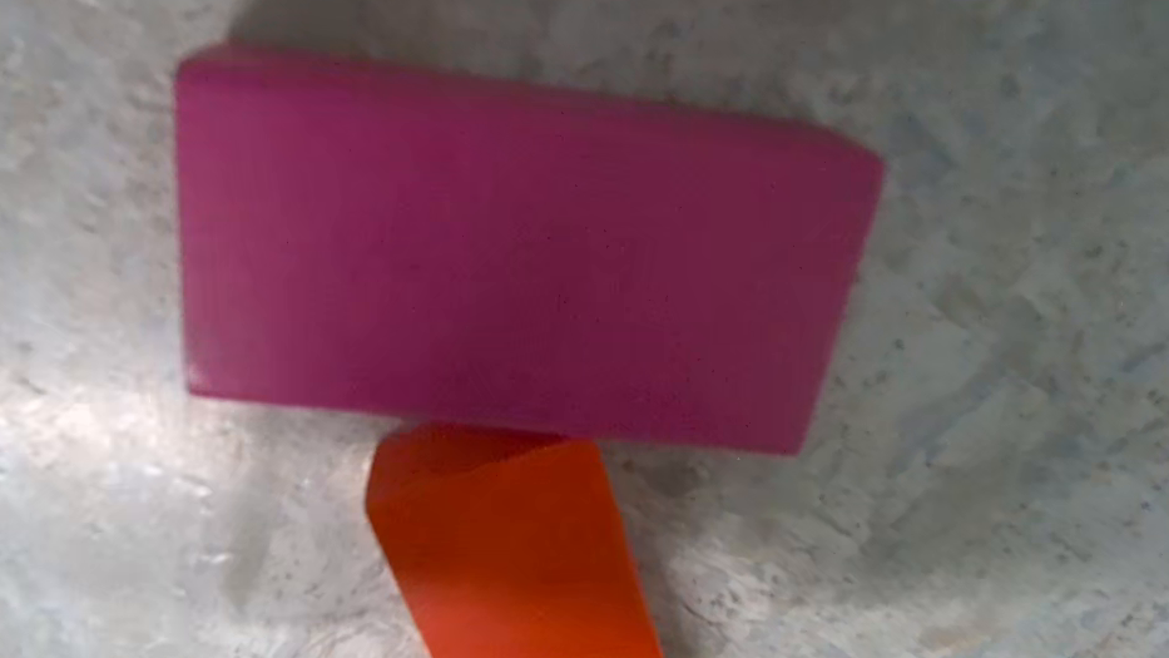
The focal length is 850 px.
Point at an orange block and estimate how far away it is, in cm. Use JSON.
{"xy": [490, 509], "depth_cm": 8.8}
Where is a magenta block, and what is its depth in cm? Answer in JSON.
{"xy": [457, 248], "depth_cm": 7.5}
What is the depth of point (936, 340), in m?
0.100
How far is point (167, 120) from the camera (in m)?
0.084
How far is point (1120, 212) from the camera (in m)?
0.095
